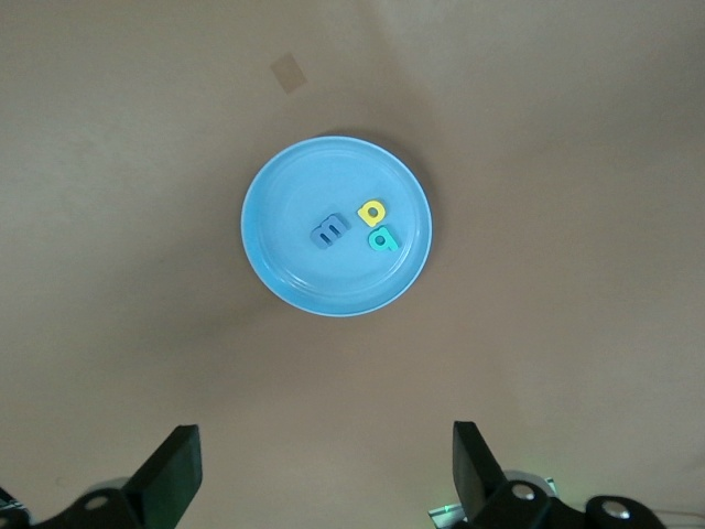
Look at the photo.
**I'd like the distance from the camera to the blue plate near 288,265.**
The blue plate near 288,265 sits about 18.8 in away.

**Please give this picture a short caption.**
Three colorful letters on a blue plate

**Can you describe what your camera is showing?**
A round blue plate holding three small letter-shaped pieces sits on a beige surface, with the dark tips of my gripper at the bottom corners.

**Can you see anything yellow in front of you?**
Yes, one of the small letter-shaped pieces is yellow.

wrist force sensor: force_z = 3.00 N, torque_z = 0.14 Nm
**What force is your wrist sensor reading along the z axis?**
My wrist sensor reads 3.00 N along the z axis.

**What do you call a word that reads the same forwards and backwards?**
A palindrome

